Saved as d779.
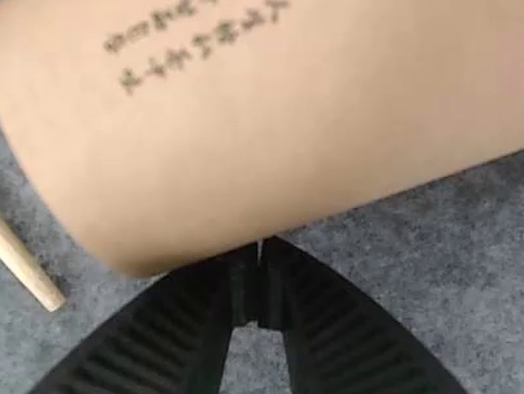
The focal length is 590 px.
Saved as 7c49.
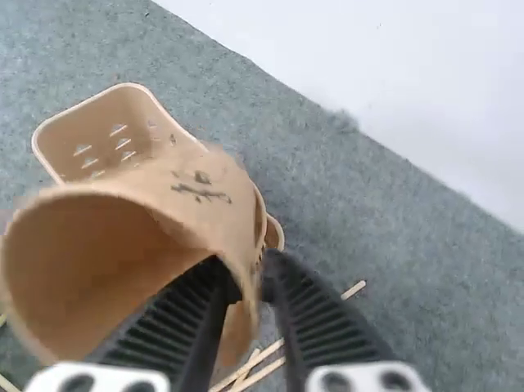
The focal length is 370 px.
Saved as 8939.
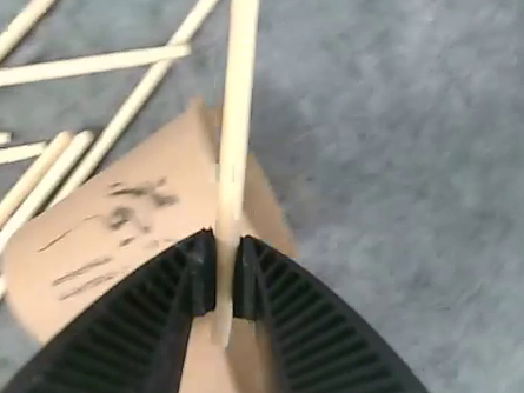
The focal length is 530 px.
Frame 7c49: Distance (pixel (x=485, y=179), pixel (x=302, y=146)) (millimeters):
200
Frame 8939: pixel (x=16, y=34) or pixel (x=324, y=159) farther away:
pixel (x=324, y=159)
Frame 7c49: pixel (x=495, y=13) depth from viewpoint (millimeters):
287
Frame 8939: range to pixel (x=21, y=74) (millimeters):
193
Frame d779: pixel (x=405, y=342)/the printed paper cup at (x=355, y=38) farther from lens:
pixel (x=405, y=342)
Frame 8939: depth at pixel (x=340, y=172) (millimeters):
233
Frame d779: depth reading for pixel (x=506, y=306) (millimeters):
146
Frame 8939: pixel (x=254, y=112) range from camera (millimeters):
218
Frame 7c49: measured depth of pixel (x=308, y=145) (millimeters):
438
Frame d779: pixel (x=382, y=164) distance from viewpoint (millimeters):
85
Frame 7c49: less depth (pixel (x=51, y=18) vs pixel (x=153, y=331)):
pixel (x=153, y=331)
